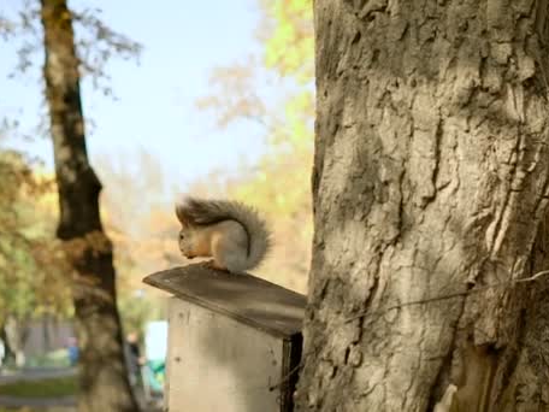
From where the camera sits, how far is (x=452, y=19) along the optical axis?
3.25 meters

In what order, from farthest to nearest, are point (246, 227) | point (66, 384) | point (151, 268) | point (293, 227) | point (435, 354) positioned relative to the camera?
point (66, 384)
point (293, 227)
point (151, 268)
point (246, 227)
point (435, 354)

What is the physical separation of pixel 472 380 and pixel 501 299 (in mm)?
234

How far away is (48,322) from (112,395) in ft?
189

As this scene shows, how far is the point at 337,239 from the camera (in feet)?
11.0

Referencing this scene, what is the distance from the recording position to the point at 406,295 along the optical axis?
3.23 meters

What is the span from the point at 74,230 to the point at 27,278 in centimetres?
614

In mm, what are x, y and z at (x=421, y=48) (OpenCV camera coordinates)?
(402, -428, 3270)

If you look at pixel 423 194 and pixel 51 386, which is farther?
pixel 51 386

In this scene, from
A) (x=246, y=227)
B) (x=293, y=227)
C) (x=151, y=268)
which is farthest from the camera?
(x=293, y=227)

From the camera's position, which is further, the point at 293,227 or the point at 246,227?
the point at 293,227

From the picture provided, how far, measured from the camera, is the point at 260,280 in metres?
4.48

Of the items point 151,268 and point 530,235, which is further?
point 151,268

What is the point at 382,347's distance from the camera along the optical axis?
10.6 ft

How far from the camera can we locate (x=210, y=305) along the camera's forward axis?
13.3ft

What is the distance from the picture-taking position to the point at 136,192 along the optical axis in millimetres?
64569

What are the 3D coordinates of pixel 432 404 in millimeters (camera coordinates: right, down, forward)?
(428, 535, 3242)

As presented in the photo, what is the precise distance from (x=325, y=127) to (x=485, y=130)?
48cm

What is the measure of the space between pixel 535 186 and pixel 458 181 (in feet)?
0.74

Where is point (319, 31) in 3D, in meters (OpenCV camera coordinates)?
(0.13, -0.51, 3.52)

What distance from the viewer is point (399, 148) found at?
325 centimetres

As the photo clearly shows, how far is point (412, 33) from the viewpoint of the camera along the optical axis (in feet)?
10.8

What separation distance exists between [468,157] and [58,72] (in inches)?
393
